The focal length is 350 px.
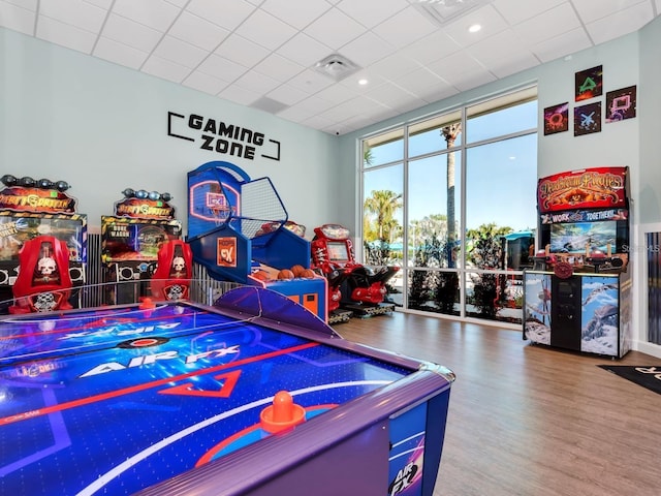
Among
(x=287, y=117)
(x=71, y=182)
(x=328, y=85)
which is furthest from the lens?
(x=287, y=117)

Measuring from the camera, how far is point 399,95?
568cm

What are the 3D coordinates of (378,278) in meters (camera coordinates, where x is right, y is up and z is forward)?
(0.80, -0.51, 5.89)

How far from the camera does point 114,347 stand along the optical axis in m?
1.41

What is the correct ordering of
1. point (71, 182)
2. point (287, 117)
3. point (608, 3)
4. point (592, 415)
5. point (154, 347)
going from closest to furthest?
point (154, 347)
point (592, 415)
point (608, 3)
point (71, 182)
point (287, 117)

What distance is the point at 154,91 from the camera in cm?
504

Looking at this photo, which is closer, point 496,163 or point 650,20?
point 650,20

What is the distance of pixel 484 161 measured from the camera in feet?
18.1

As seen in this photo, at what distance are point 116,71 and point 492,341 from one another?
237 inches

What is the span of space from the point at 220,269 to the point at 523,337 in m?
3.83

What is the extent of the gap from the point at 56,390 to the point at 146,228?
3807 mm

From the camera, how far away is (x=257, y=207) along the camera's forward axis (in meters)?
5.86

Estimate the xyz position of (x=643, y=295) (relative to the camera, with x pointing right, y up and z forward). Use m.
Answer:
(3.50, -0.52, 3.93)

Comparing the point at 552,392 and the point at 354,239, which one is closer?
the point at 552,392

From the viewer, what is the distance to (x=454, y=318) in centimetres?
569

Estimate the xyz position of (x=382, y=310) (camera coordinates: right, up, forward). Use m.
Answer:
(0.89, -1.07, 6.02)

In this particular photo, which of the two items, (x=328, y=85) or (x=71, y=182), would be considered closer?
(x=71, y=182)

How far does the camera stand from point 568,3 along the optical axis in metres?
3.56

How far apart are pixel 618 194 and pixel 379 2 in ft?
10.4

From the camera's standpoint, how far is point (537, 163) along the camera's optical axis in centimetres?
482

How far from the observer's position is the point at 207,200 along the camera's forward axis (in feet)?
17.3

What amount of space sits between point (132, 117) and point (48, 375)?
15.6 ft

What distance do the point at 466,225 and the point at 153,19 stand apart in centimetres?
496
